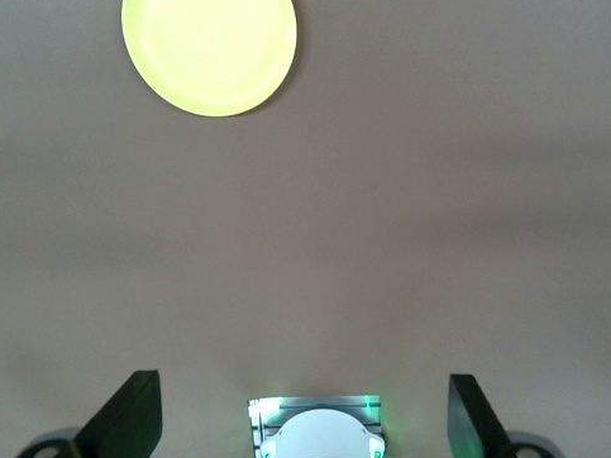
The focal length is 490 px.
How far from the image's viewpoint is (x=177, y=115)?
0.58 meters

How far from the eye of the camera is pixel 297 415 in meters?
0.73

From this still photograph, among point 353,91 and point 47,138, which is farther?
point 47,138

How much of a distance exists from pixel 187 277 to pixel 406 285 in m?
0.29

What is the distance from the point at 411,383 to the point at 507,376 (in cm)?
14.1

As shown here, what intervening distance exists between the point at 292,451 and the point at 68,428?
0.35 meters

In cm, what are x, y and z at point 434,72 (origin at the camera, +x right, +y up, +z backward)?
(14.7, 17.8, -54.0)

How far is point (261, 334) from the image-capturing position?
2.277ft

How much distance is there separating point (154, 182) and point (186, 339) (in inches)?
9.06

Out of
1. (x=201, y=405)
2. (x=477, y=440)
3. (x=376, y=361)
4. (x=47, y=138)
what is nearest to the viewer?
(x=477, y=440)

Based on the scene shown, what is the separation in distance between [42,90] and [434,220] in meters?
0.49

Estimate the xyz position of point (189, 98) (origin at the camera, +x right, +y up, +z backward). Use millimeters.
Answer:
(-131, 149, -561)

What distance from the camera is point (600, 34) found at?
1.679ft

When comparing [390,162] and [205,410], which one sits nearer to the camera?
[390,162]

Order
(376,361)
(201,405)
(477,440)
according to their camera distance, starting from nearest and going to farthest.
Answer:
(477,440), (376,361), (201,405)

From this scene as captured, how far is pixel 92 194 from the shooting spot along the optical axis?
0.62 meters

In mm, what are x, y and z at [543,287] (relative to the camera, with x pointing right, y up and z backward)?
(322, -80, -642)

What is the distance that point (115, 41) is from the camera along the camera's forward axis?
548mm

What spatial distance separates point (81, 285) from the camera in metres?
0.68

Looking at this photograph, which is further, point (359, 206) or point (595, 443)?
point (595, 443)

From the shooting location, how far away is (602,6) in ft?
1.64

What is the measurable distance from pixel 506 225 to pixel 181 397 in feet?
1.72

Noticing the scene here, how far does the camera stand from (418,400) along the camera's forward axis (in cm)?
72.8
